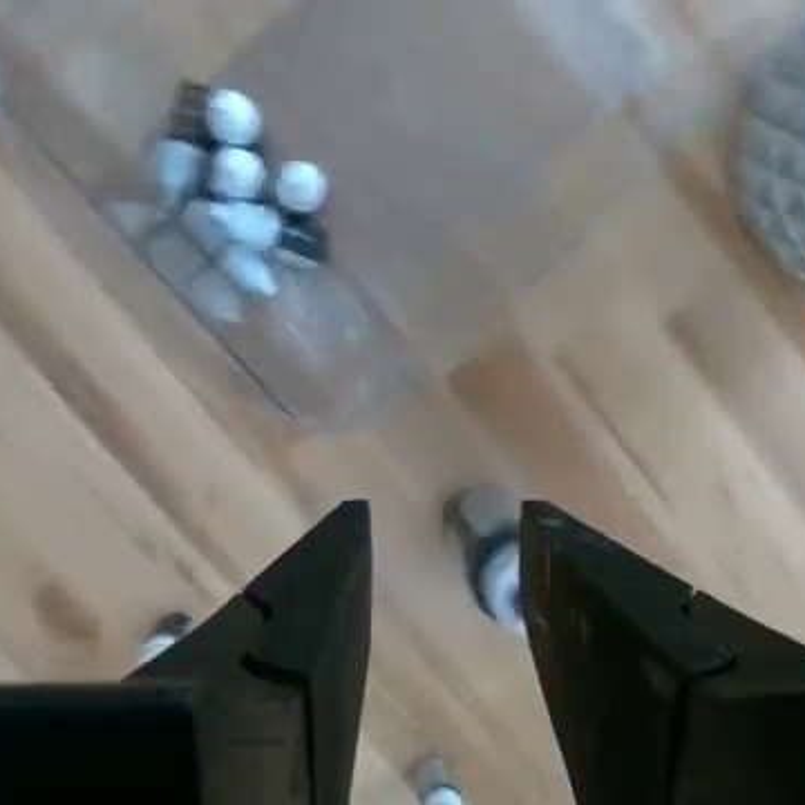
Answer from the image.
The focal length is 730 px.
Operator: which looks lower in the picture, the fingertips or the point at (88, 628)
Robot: The point at (88, 628) is lower in the picture.
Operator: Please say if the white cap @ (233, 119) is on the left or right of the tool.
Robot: Left!
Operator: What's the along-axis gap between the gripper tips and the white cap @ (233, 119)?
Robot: Still 21.1 cm.
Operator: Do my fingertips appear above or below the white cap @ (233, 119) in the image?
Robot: In the image, the fingertips are below the white cap @ (233, 119).
